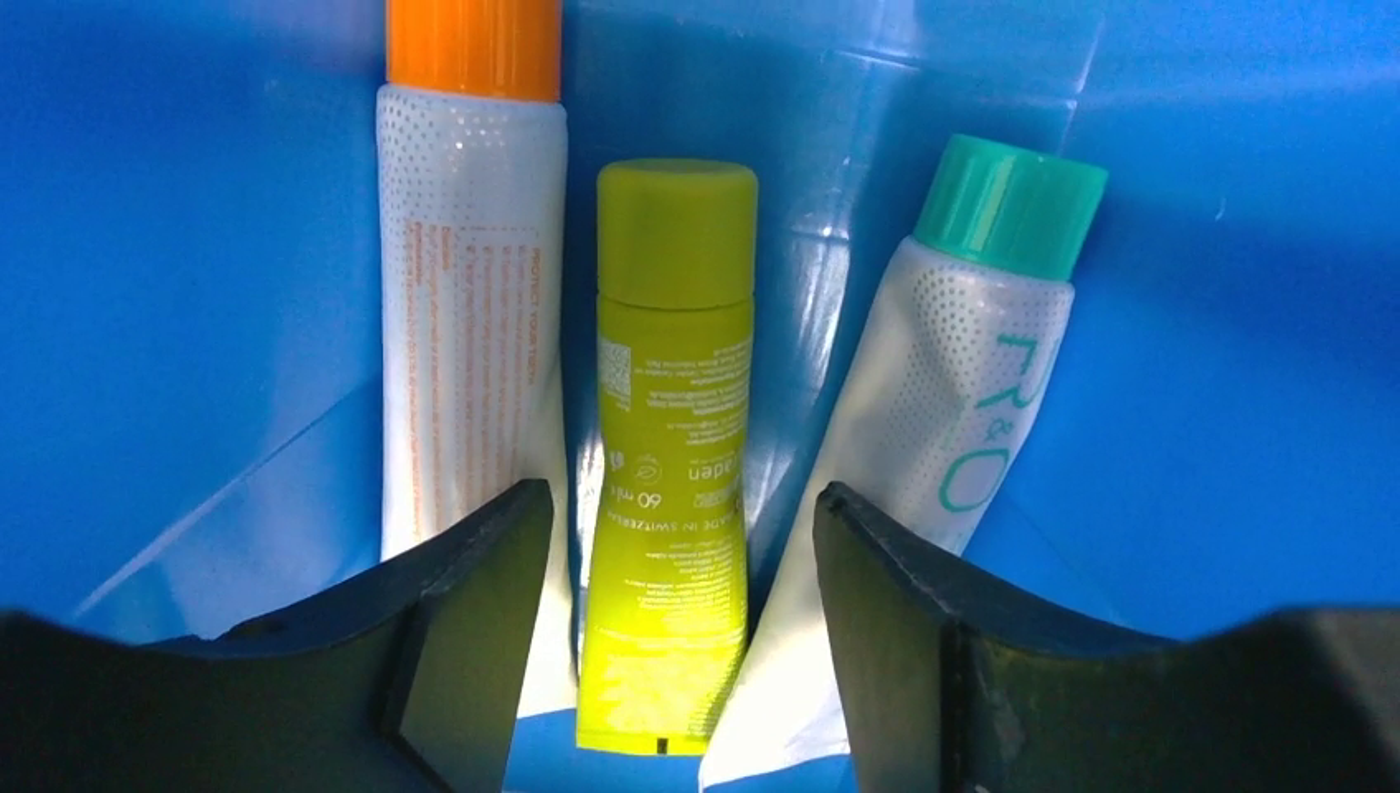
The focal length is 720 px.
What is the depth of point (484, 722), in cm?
10.1
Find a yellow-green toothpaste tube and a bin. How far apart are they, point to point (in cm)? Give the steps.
Yellow-green toothpaste tube: at (677, 205), depth: about 11.7 cm
Bin: at (240, 108), depth: about 12.0 cm
Gap across the image: about 7.6 cm
Depth gap = 12.0 - 11.7 = 0.3 cm
Distance = sqrt(gap across the image^2 + depth gap^2) = sqrt(7.6^2 + 0.3^2) = 7.6 cm
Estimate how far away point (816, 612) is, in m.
0.152
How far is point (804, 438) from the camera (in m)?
0.159
